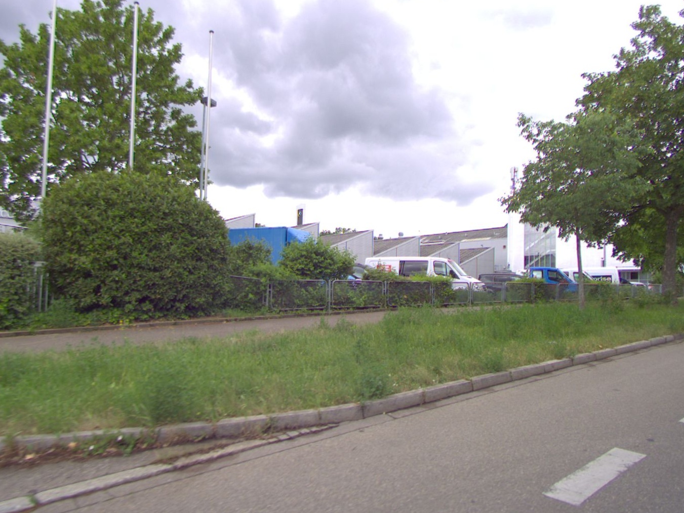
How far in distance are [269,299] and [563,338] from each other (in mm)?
6855

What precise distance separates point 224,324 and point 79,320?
2.92 meters

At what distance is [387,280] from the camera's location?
1643 centimetres

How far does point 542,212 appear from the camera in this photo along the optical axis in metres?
15.4

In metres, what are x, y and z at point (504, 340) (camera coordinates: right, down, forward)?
(2.69, 1.36, 8.73)

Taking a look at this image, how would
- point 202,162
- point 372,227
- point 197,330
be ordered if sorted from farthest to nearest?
point 372,227
point 202,162
point 197,330

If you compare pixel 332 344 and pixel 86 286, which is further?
pixel 86 286

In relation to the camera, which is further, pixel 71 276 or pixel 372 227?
pixel 372 227

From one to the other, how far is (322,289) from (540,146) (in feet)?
23.8

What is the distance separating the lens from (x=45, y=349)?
650 cm

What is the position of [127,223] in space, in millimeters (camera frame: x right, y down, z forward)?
(-4521, -665, 10209)

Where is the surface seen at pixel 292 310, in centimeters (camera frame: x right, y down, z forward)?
(-136, 140, 1344)

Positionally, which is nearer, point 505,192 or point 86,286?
point 86,286

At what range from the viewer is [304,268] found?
1461 centimetres

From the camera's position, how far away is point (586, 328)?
1152 cm

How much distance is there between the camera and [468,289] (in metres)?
19.8

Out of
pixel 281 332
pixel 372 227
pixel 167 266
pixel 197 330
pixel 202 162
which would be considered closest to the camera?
pixel 281 332

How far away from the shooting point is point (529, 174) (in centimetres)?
1508

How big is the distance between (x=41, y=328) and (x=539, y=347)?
9.01 metres

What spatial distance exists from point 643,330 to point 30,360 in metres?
12.5

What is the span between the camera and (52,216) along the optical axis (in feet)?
32.2

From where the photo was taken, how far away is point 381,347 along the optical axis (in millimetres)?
8121

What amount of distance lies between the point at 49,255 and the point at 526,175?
12707 millimetres
